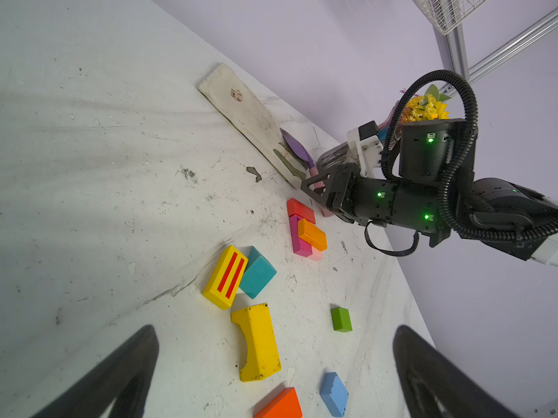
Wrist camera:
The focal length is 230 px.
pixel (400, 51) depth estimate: 62.0 centimetres
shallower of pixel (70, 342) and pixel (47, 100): Pixel (70, 342)
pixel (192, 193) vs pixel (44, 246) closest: Pixel (44, 246)
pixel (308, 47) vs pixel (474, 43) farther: Pixel (474, 43)
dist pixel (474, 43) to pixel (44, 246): 95.3 centimetres
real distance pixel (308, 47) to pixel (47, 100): 50.5 centimetres
